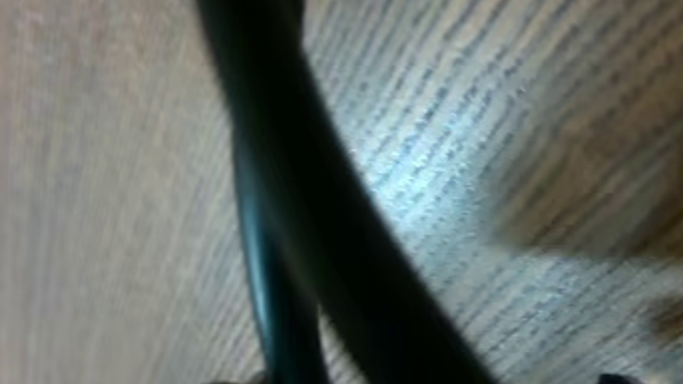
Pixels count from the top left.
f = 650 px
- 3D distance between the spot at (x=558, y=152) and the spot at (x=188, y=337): 0.13 m
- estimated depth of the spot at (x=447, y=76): 0.10 m
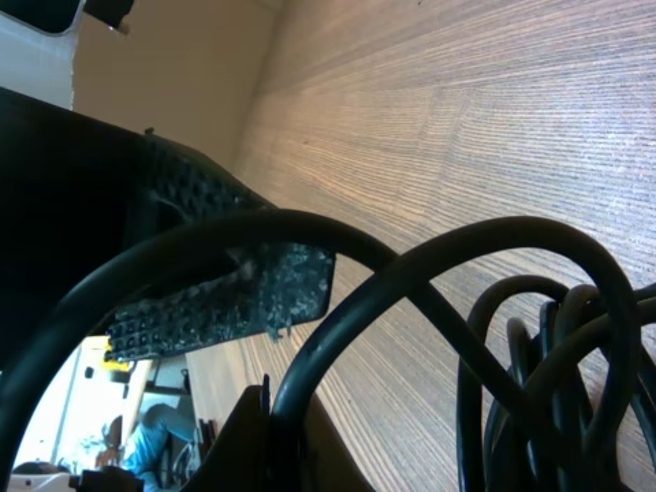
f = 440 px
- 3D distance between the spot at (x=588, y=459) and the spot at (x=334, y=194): 0.33 m
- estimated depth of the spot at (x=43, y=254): 0.11 m
